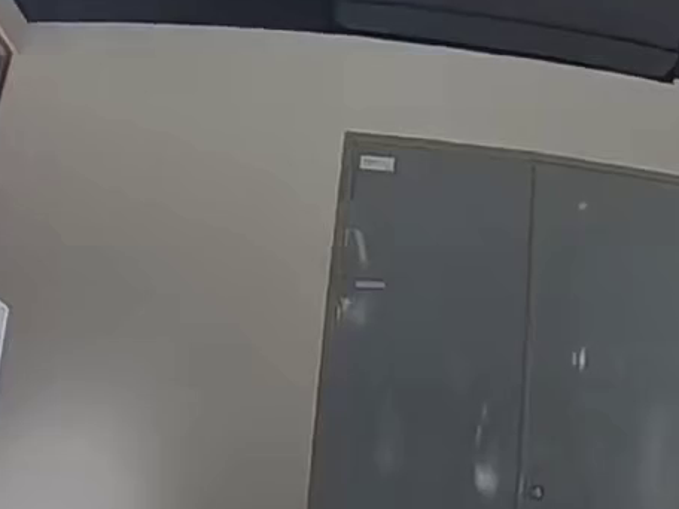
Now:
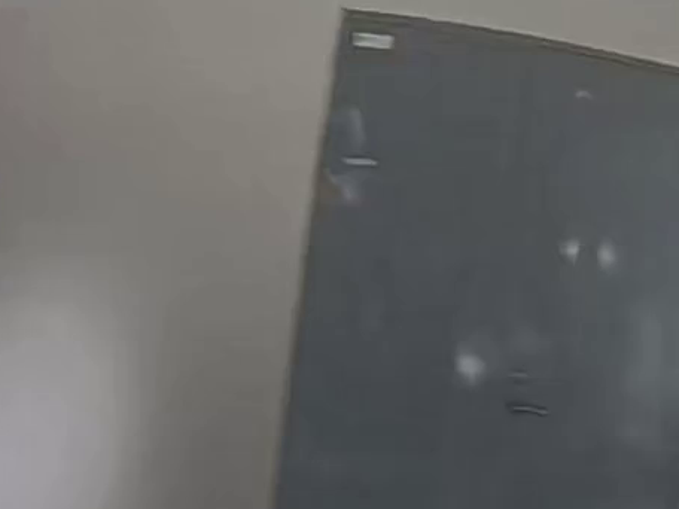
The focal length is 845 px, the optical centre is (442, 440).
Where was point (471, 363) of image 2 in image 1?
[488, 479]
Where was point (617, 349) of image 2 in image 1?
[633, 458]
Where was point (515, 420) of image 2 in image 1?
out of view
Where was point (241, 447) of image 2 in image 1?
out of view
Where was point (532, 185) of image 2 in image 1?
[541, 300]
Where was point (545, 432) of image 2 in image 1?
out of view
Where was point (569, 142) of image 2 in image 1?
[575, 255]
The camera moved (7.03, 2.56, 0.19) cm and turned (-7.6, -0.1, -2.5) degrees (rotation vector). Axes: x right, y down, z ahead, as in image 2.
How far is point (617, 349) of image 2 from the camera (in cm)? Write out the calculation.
Match in image 1: (633, 458)
Lens distortion: small
Corrected for the turn = (633, 458) rotated by (7.6, 0.1, 2.5) degrees = (637, 354)
Parallax in x = 637 - 617 = 20 px
Pixels from centre = 637 - 442 = 195 px
Depth = (focal length * move right - pixels from centre * move ahead) / parallax = (845 * 7.03 - 195 * 0.19) / 20 = (5940.35 - 37.05) / 20 = 5903.3 / 20 = 295.2 cm
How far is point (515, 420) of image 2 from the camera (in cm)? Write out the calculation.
Match in image 1: out of view, so can't triangulate
Depth ≈ 294.3 cm
